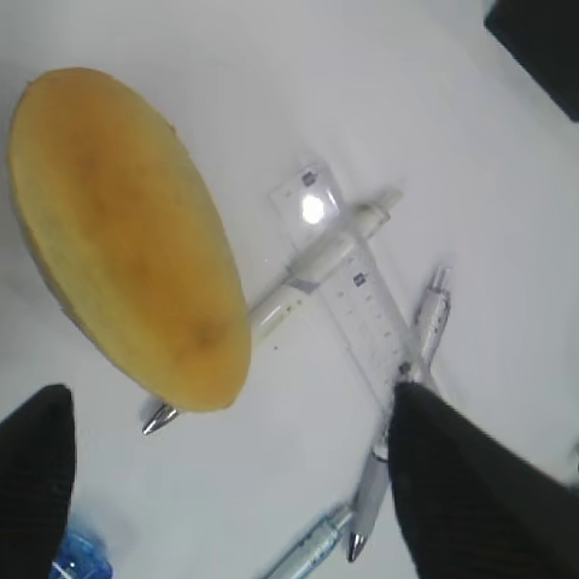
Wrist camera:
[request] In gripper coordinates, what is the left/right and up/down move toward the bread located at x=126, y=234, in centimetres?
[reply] Go 3.0 cm left and 2.2 cm up.
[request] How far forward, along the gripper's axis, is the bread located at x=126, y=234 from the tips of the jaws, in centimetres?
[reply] About 5.9 cm.
